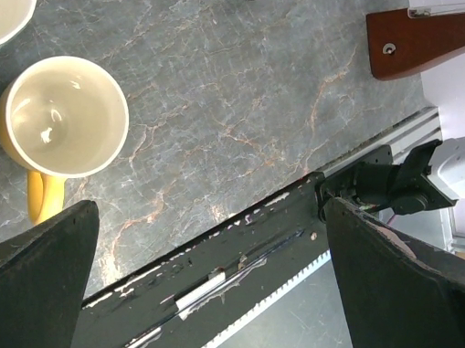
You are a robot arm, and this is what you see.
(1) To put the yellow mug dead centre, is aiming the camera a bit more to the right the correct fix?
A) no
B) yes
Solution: A)
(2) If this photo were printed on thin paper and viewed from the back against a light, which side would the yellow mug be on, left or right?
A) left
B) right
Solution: B)
